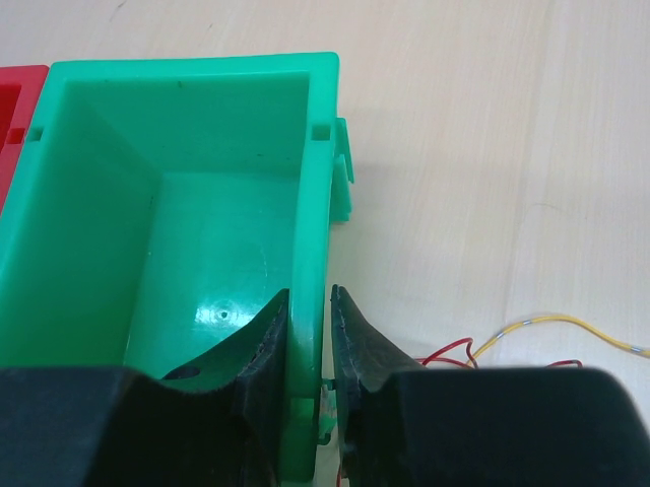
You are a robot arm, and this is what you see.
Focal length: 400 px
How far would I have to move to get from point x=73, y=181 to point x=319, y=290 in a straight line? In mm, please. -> 116 millimeters.
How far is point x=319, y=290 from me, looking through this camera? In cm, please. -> 12.0 centimeters.
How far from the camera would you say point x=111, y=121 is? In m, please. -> 0.177 meters.
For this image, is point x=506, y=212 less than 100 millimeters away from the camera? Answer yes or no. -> No.
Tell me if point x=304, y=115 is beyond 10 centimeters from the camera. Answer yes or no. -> Yes.
